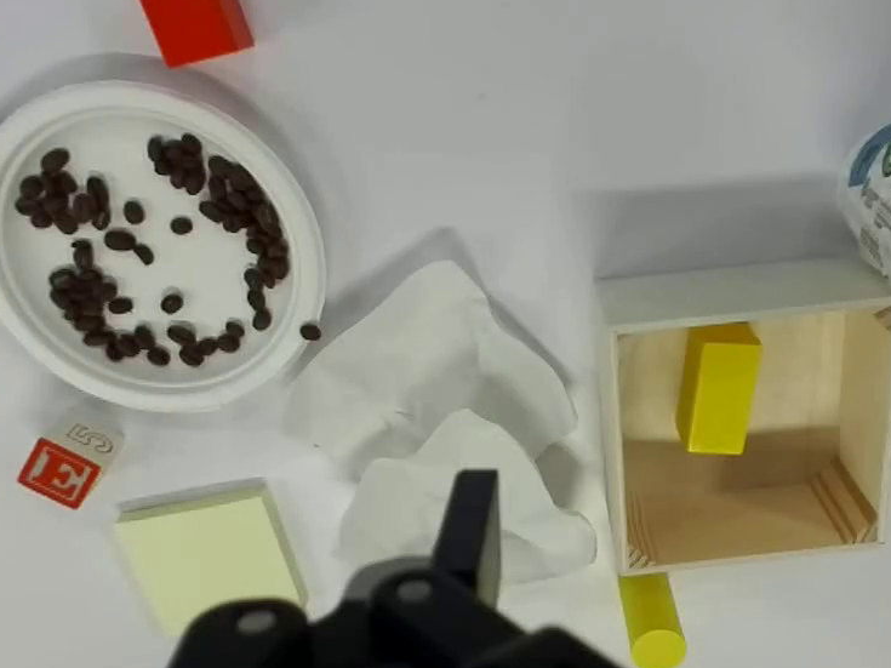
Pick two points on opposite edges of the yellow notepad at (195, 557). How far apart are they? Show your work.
Actual span ≈ 8.9 cm
Opposite edges: (129, 574), (286, 535)
Span in the image = √((286 - 129)² + (574 - 535)²) = 162 px
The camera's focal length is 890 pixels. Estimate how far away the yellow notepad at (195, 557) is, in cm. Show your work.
Depth = focal length · actual span / span in the image = 890 · 8.9 / 162 = 48.9 cm
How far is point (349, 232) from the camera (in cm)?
41.8
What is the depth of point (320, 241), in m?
0.408
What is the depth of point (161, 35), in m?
0.352
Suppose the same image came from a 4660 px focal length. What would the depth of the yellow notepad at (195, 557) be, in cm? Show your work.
Depth = focal length · actual span / span in the image = 4660 · 8.9 / 162 = 256.0 cm
